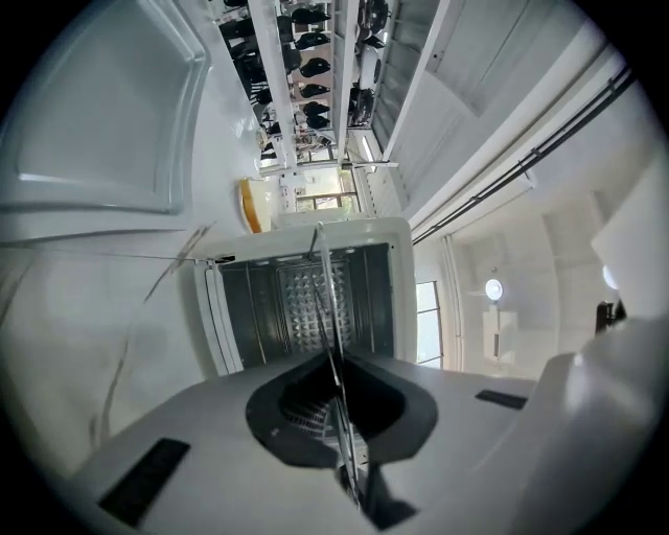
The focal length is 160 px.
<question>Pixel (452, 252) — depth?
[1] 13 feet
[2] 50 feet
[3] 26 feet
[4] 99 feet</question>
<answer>1</answer>
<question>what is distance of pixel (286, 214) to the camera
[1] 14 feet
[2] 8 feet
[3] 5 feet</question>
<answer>1</answer>
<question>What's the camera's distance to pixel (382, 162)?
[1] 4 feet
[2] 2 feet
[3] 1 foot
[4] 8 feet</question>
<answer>1</answer>
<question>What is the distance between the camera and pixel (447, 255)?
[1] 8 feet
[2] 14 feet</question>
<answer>2</answer>
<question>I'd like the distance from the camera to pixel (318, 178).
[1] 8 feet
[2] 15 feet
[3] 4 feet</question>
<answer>2</answer>
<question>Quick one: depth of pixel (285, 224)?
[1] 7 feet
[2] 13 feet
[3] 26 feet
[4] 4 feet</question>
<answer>2</answer>
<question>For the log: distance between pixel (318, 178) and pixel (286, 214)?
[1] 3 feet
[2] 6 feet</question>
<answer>2</answer>
